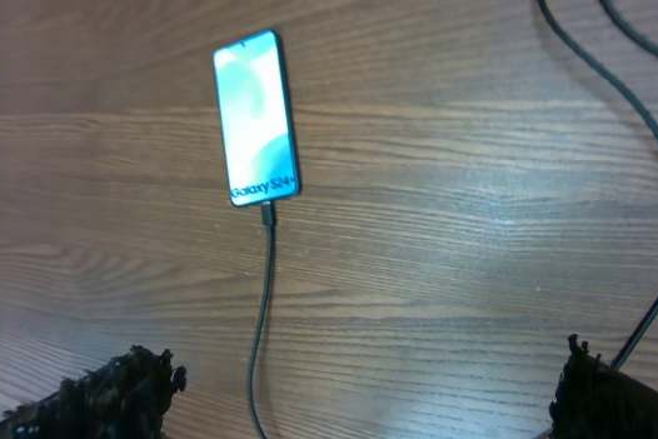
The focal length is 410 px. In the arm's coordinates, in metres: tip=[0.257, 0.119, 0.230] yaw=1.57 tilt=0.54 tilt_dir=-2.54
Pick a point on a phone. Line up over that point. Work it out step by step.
Phone: at (249, 64)
Where the gripper would land: (465, 269)
Offset right in the image ≈ -0.201 m
Offset up in the image ≈ 0.189 m
Image right, in the arm's axes = (cos(yaw), sin(yaw)) = (cos(1.57), sin(1.57)) = (0.001, 1.000)
Image up, in the arm's axes = (-sin(yaw), cos(yaw)) = (-1.000, 0.001)
Move = offset right · image right + offset up · image up = -0.201 · (0.001, 1.000) + 0.189 · (-1.000, 0.001) = (-0.189, -0.201) m
New position = tip + move = (0.257, 0.119) + (-0.189, -0.201) = (0.068, -0.082) m
Length of the move = √((-0.189)² + (-0.201)²) = 0.276 m
Already lined up (within 0.02 m)? 0.276 ≥ 0.02, so no
